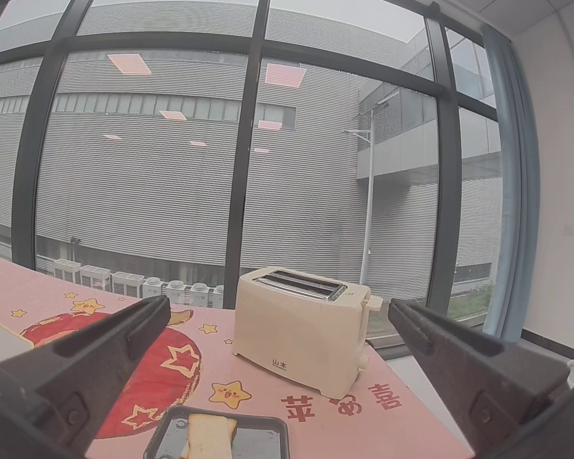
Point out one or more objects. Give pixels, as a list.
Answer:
- bread (210, 442)

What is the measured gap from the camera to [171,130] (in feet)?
4.026

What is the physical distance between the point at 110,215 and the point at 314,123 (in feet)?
4.566

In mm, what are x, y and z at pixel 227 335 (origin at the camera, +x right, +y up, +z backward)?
(-130, -242, -507)

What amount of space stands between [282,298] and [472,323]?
2.294m

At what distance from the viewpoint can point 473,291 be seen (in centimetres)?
173.2

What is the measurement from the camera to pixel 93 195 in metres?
1.200

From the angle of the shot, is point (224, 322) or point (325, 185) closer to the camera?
point (224, 322)

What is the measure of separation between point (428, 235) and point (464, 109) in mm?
1127

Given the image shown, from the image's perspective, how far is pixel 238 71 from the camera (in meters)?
1.229

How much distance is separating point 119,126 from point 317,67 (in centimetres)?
133.7

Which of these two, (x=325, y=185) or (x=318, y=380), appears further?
(x=325, y=185)

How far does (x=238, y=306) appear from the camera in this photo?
428mm

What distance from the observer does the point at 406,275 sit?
62.02 inches

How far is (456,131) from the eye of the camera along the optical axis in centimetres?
137.0

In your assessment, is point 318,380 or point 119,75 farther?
point 119,75

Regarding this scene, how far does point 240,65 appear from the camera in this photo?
1.225 m

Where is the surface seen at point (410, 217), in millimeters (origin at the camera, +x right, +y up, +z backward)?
(852, 61, -1524)
